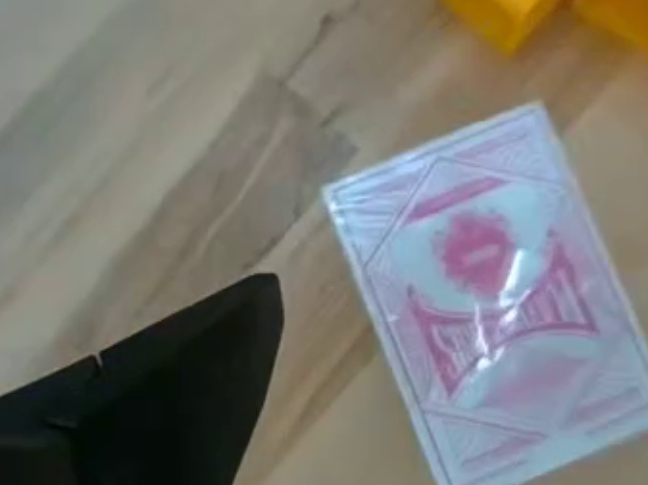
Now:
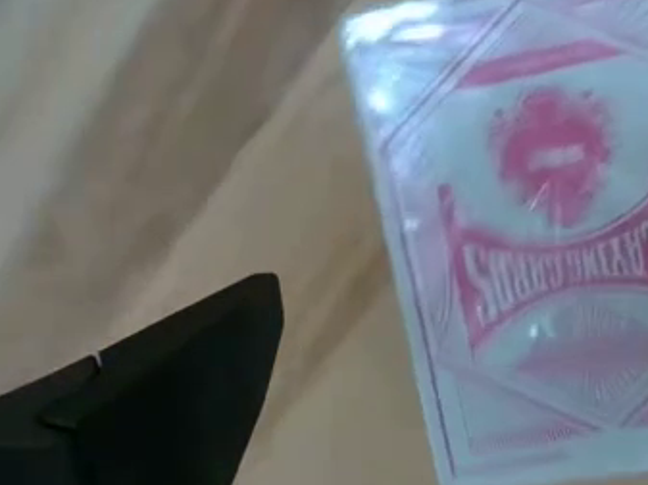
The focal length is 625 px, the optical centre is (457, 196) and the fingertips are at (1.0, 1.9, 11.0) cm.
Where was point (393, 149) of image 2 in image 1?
[371, 269]
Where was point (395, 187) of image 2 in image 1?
[376, 294]
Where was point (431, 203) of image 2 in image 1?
[403, 300]
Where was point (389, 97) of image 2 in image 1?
[363, 235]
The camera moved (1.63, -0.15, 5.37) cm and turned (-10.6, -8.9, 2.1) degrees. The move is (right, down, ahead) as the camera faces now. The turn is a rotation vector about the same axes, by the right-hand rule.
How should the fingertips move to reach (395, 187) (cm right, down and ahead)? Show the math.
Same point in image 1: (376, 294)
Lens distortion: small
Corrected for the turn = (376, 294) rotated by (10.6, 8.9, -2.1) degrees = (476, 178)
Parallax in x = 476 - 395 = 81 px
Pixels from centre = 476 - 457 = 19 px
Depth = (focal length * move right - pixels from centre * move ahead) / parallax = (625 * 1.63 - 19 * 5.37) / 81 = (1018.75 - 102.03) / 81 = 916.72 / 81 = 11.3 cm
Right of the camera = (x - centre x) * depth / focal length = (395 - 457) * 11.3 / 625 = -1.1 cm
Down from the camera = (y - centre y) * depth / focal length = (187 - 196) * 11.3 / 625 = -0.2 cm
From the fingertips = (right, down, depth) - fingertips = (-1.1, -0.2, 11.3) - (1.0, 1.9, 11.0) = (-2.1, -2.1, 0.3) cm
Would the fingertips close on that exact spot? no
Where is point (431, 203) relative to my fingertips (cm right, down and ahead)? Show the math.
Same point in image 1: (403, 300)
Lens distortion: small
Corrected for the turn = (403, 300) rotated by (10.6, 8.9, -2.1) degrees = (502, 183)
Parallax in x = 502 - 431 = 71 px
Pixels from centre = 502 - 457 = 45 px
Depth = (focal length * move right - pixels from centre * move ahead) / parallax = (625 * 1.63 - 45 * 5.37) / 71 = (1018.75 - 241.65) / 71 = 777.1 / 71 = 10.9 cm
Right of the camera = (x - centre x) * depth / focal length = (431 - 457) * 10.9 / 625 = -0.5 cm
Down from the camera = (y - centre y) * depth / focal length = (203 - 196) * 10.9 / 625 = 0.1 cm
From the fingertips = (right, down, depth) - fingertips = (-0.5, 0.1, 10.9) - (1.0, 1.9, 11.0) = (-1.5, -1.8, -0.1) cm
Would the fingertips close on that exact spot? maybe
